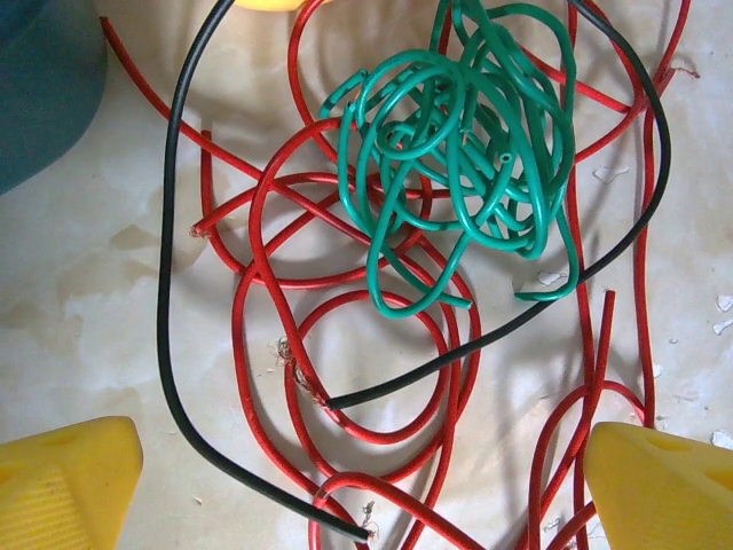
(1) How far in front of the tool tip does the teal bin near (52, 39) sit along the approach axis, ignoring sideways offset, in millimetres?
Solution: About 35 mm, forward only.
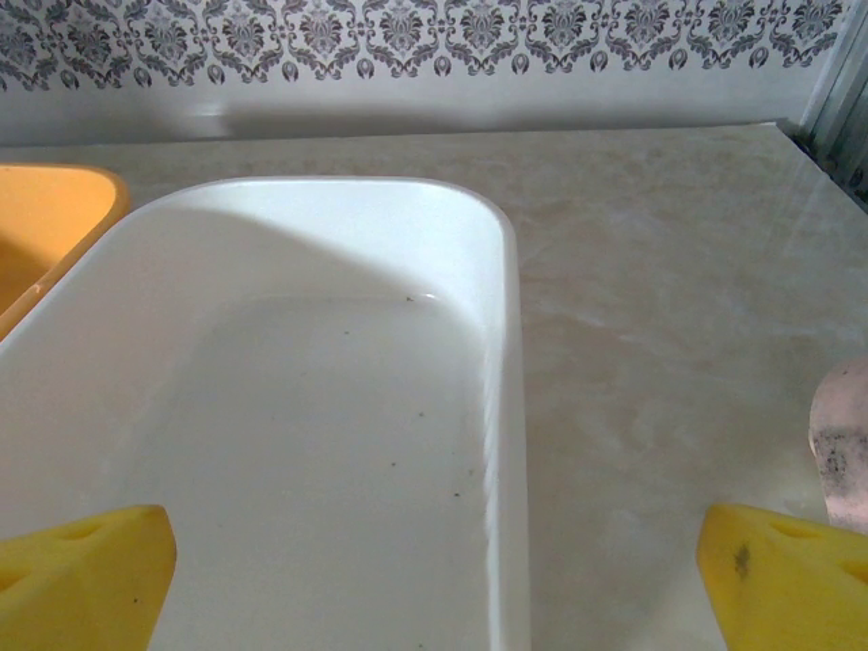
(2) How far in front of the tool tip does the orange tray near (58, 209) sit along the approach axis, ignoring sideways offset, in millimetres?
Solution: About 213 mm, forward only.
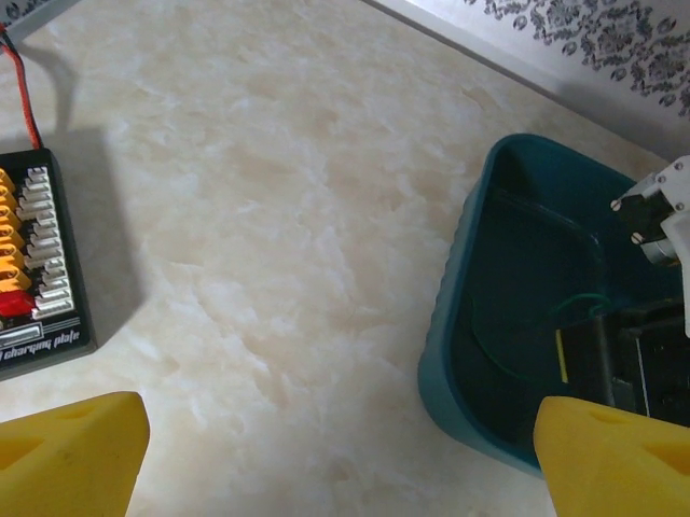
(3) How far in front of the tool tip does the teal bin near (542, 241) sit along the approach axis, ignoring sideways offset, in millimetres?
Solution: About 273 mm, forward only.
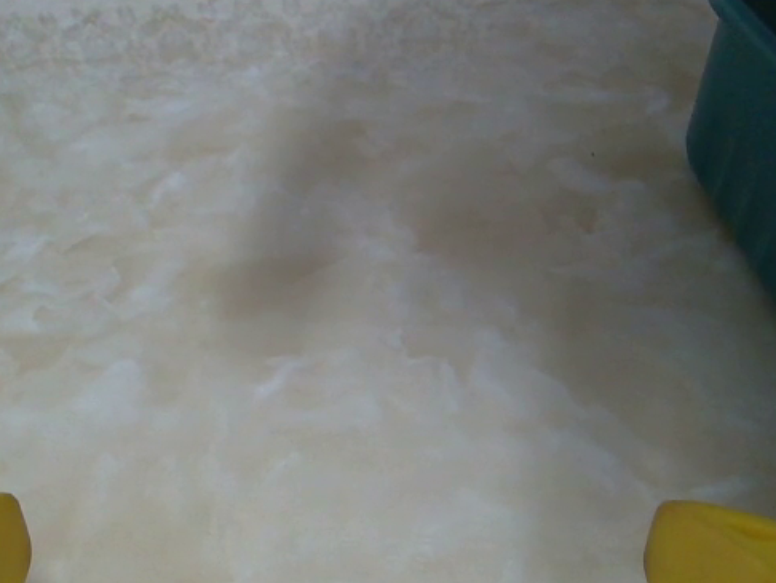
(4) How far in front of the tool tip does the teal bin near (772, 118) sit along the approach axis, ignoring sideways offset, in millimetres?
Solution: About 101 mm, forward only.
